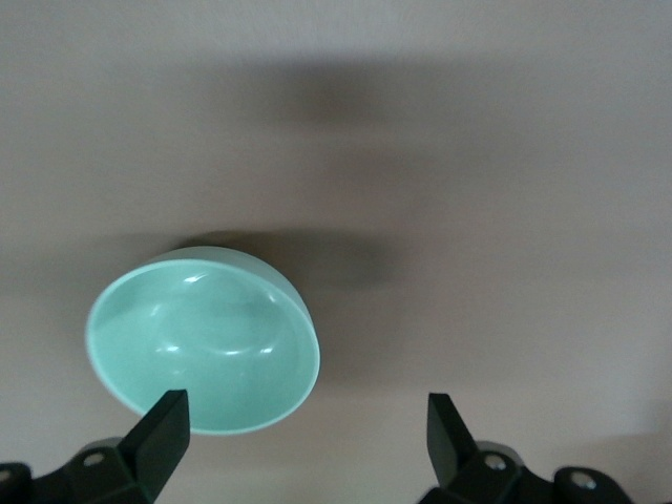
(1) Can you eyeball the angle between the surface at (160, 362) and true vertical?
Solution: About 35 deg
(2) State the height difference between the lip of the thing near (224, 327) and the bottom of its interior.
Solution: About 47 mm
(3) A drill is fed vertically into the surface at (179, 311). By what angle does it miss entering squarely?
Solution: About 21 deg
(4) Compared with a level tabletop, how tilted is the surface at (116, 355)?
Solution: About 67 deg
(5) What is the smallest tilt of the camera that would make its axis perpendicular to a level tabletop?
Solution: About 28 deg
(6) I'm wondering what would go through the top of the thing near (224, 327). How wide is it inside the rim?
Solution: About 129 mm
